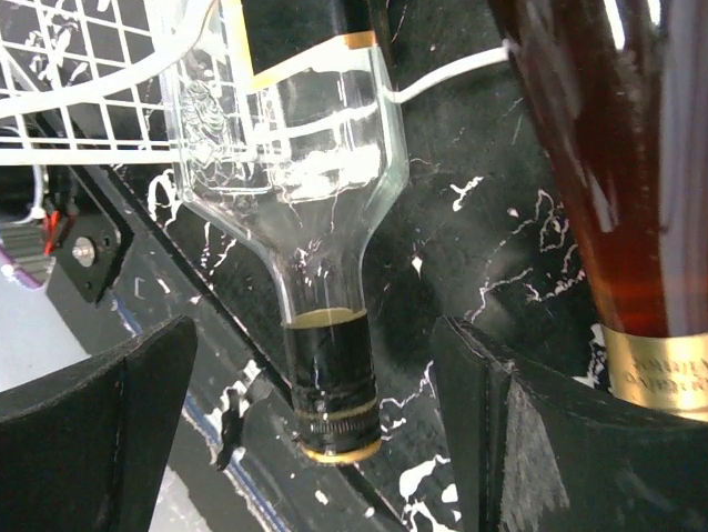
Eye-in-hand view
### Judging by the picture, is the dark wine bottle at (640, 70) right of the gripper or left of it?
Right.

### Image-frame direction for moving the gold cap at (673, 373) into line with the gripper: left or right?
Left.

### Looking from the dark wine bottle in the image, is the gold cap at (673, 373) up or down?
Down.

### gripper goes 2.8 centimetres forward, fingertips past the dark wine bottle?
Yep.

